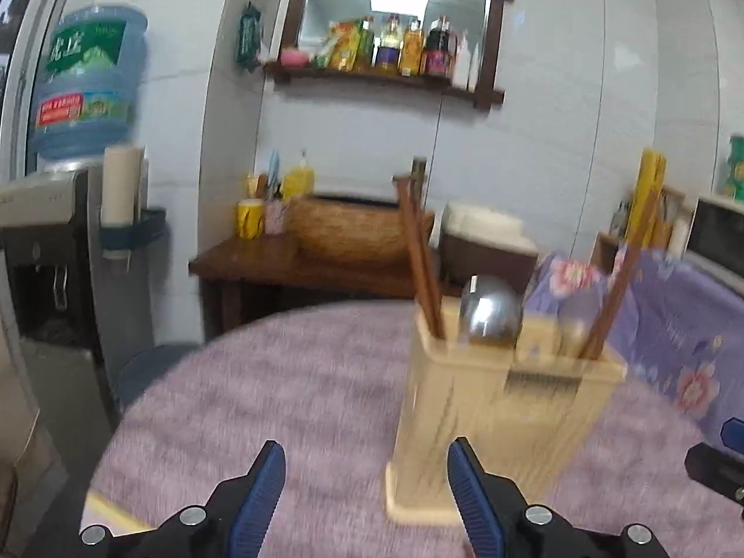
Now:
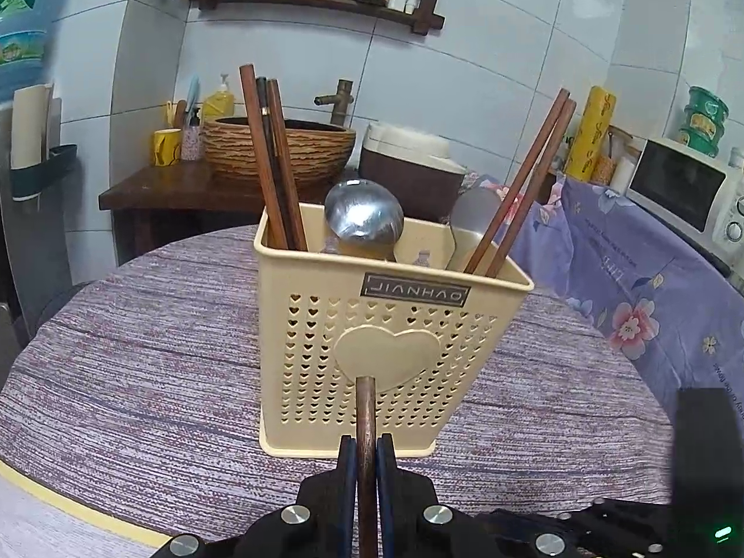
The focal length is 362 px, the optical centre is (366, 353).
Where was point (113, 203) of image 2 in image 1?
[202, 270]
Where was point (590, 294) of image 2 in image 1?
[654, 361]
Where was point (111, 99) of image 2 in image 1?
[199, 168]
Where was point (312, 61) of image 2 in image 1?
[385, 139]
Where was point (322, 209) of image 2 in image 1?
[458, 309]
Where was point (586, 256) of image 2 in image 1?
[650, 324]
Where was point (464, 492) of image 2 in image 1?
hidden
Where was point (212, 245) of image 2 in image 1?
[315, 323]
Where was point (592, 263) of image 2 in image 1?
[656, 330]
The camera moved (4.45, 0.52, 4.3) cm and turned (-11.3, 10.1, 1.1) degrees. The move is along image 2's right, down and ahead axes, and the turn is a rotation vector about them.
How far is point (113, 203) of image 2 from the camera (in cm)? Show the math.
Same point in image 1: (202, 270)
Lens distortion: too large to triangulate
Estimated depth ≈ 60.1 cm
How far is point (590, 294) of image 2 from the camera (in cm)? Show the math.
Same point in image 1: (654, 361)
Lens distortion: too large to triangulate
Estimated depth ≈ 84.3 cm
